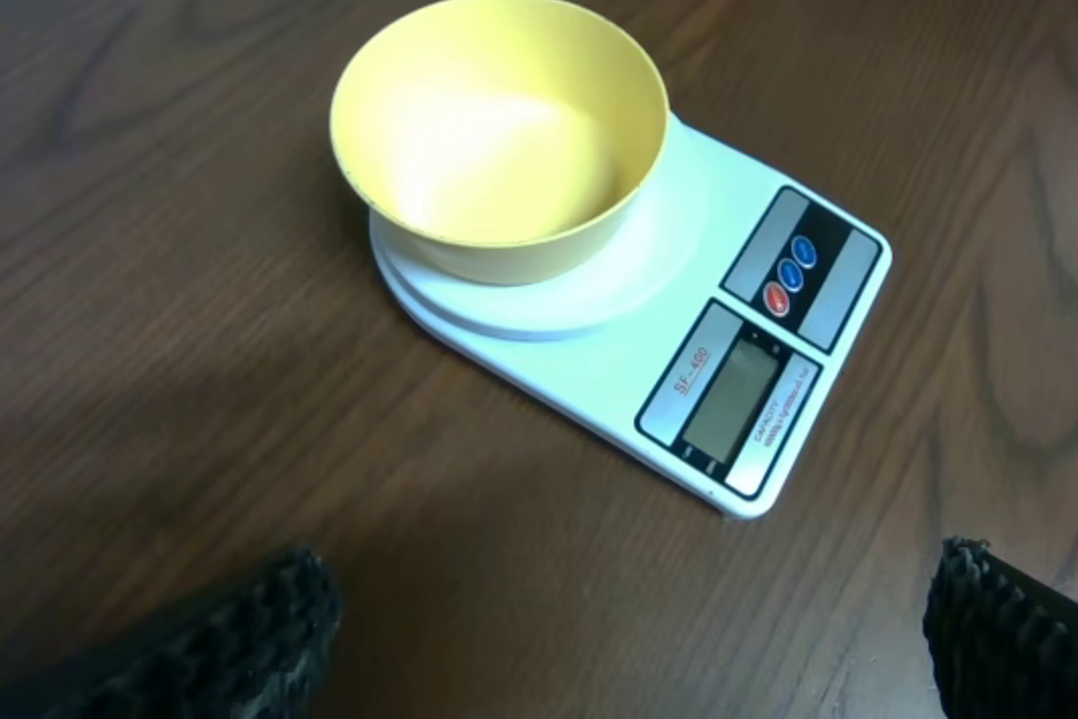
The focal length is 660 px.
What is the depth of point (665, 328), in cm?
26.7
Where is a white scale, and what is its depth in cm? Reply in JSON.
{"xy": [681, 344], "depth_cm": 26.6}
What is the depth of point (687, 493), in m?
0.261
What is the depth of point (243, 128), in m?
0.325
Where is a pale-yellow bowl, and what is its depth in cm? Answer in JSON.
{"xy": [501, 114], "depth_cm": 28.2}
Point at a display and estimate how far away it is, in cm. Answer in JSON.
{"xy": [735, 394], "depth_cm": 26.2}
